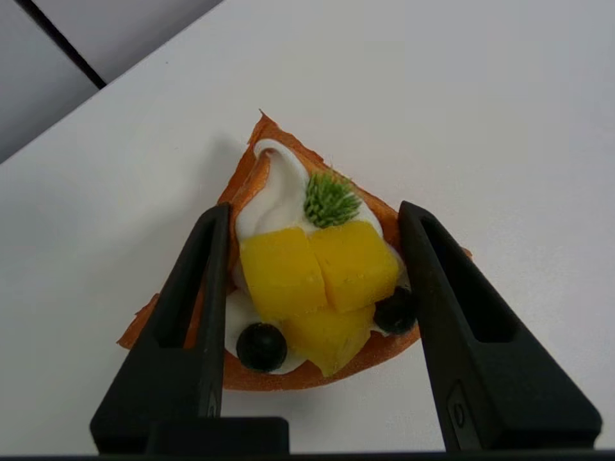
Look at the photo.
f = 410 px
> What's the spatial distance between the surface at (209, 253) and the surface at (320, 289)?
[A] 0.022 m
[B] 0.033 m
B
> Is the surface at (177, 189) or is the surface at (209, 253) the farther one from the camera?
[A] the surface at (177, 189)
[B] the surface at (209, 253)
A
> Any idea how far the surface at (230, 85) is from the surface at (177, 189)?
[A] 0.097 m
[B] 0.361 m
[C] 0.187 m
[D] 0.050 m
D
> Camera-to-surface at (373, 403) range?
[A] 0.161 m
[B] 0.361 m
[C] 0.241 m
A
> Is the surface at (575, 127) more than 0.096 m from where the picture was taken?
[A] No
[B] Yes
B
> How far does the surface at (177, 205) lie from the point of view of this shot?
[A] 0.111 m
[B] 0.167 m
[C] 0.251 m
B
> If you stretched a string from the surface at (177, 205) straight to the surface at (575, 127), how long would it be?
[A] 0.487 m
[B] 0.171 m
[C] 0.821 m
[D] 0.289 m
B
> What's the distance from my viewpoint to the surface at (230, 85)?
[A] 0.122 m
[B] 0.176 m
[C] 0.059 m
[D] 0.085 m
B
